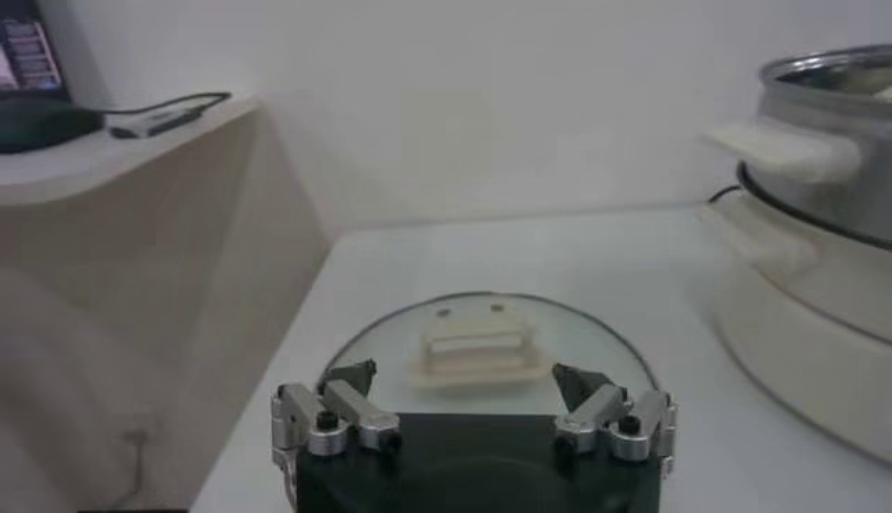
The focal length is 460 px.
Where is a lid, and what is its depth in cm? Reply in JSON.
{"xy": [466, 350], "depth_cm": 36.3}
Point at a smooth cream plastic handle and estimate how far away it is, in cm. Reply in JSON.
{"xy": [810, 155], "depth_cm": 24.7}
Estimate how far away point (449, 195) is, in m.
0.665
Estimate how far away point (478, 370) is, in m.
0.357
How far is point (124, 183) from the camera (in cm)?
68.1
